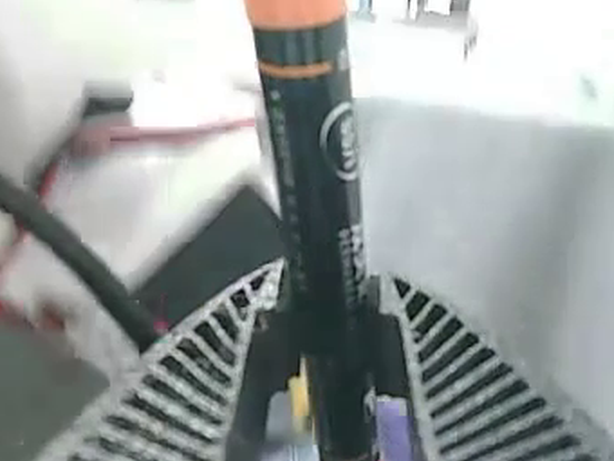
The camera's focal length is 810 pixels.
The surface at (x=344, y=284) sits 0.12 m from the camera.
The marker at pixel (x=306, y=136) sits 0.11 m from the camera.
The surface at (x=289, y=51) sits 0.10 m from the camera.
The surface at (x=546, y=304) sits 0.67 m from the camera.
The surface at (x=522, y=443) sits 0.09 m from the camera.
